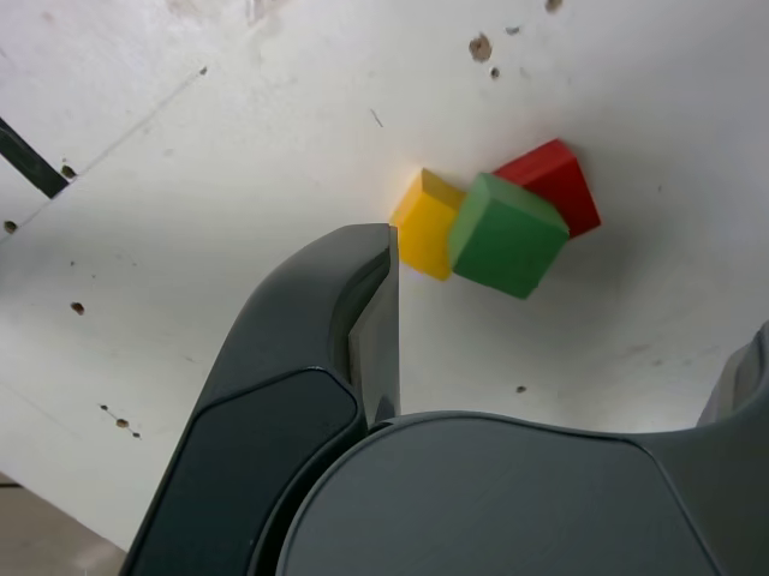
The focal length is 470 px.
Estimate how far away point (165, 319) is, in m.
0.338
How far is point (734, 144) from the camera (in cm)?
24.8
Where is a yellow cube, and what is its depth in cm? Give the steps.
Position in the image: (424, 225)
Edge pixels: (415, 270), (434, 174)
Apparent size = √((434 − 415)² + (270 − 174)²) = 98 px
Physical size ≈ 5.6 cm
Depth = focal length × physical size ÷ apparent size = 470 × 5.6 ÷ 98 = 26.9 cm
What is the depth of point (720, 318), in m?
0.302
